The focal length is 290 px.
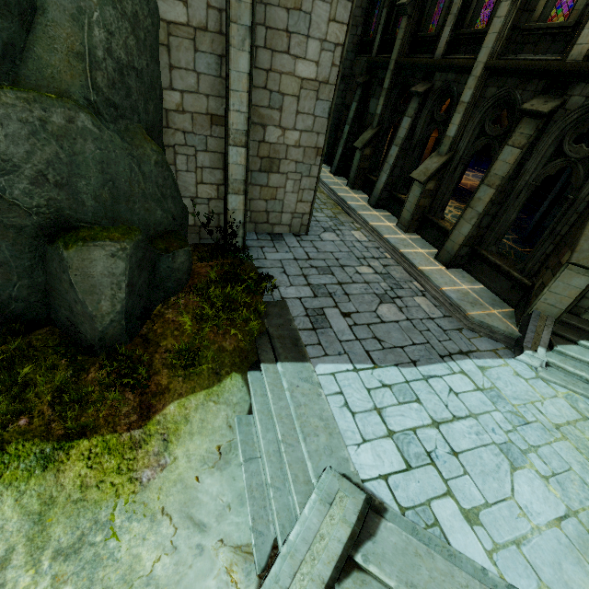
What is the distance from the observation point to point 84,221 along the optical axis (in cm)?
488

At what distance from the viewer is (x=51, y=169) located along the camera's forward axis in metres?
4.30

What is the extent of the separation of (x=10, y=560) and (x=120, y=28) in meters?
7.40

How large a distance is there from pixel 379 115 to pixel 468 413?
43.8ft

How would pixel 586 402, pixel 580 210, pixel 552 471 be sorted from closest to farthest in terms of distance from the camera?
pixel 552 471 → pixel 586 402 → pixel 580 210

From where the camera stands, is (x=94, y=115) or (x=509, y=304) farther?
(x=509, y=304)

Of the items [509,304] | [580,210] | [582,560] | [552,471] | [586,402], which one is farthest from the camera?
[509,304]

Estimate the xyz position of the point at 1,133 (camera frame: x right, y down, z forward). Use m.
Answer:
(-3.73, -2.05, 3.75)

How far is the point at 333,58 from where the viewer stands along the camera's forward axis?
7875 mm

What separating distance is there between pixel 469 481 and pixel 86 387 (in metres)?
6.37

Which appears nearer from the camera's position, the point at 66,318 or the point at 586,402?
the point at 66,318

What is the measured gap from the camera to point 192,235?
345 inches

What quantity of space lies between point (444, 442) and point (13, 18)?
8883 mm

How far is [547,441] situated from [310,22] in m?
10.5

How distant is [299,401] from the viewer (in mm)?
5215

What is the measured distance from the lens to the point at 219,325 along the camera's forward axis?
19.7 feet

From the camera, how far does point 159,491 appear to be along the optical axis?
438 centimetres

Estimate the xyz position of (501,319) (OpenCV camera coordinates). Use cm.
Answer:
(551, 67, 785)

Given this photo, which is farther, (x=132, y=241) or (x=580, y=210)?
(x=580, y=210)

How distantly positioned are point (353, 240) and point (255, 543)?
9367 mm

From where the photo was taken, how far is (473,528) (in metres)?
4.07

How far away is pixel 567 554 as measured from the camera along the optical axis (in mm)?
4008

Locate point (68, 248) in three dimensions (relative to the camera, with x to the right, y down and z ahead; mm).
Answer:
(-3356, -690, 4375)
